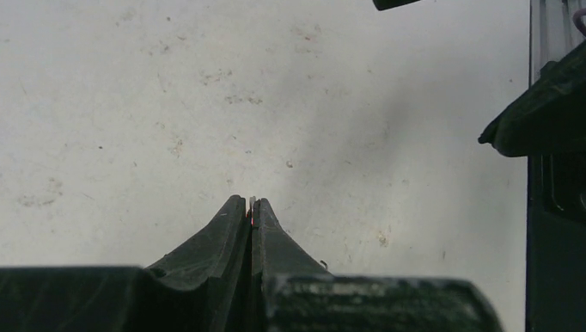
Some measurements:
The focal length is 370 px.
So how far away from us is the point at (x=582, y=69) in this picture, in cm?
8.3 cm
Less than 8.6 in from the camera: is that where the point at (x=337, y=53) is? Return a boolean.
false
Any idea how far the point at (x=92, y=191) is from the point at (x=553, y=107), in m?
0.233 m
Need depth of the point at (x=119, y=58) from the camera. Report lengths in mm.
293 mm
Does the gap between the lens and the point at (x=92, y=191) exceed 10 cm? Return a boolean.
true
